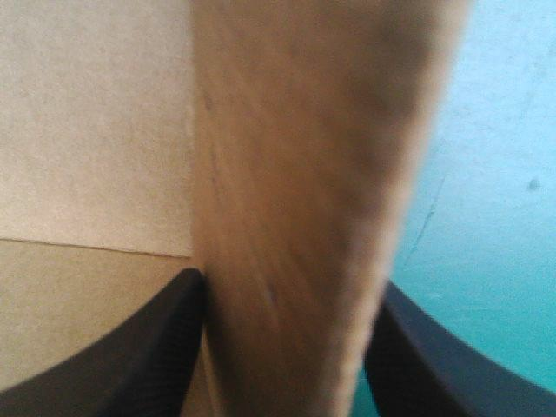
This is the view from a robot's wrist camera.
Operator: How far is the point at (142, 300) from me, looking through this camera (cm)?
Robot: About 16.3 centimetres.
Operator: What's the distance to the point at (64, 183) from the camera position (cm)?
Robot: I'd estimate 16.0 centimetres.
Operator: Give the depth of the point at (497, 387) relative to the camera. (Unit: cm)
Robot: Maybe 6.8 centimetres.
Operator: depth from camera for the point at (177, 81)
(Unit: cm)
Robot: That's 14.6 centimetres.
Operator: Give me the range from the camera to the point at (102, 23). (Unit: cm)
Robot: Looks like 14.2 centimetres.
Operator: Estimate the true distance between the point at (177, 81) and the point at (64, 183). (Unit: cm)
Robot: About 5.8 centimetres, straight-line.
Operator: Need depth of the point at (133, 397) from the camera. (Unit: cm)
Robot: The camera is 6.8 centimetres from the point at (133, 397).
